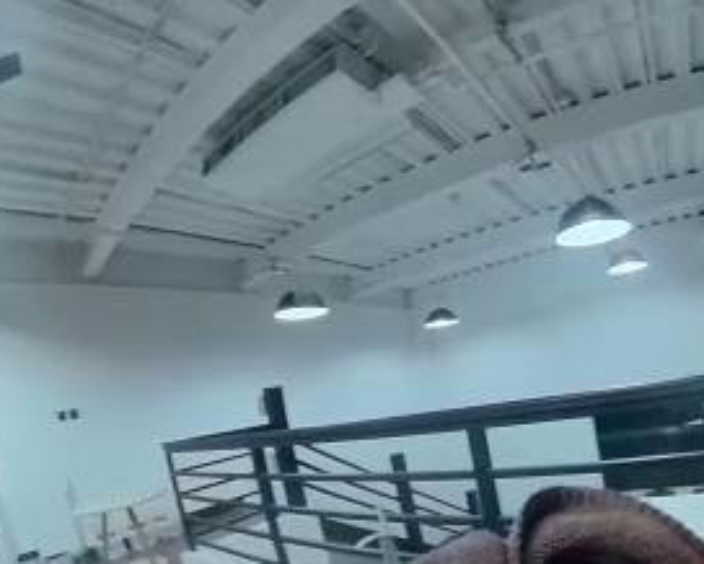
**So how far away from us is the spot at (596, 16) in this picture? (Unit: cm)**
184 cm

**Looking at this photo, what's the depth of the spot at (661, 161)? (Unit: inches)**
126 in

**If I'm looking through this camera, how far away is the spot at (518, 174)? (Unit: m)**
3.76 m

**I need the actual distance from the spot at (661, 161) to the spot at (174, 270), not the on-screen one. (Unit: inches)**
212 in

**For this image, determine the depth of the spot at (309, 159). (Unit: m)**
2.83 m

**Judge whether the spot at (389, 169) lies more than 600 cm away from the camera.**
no

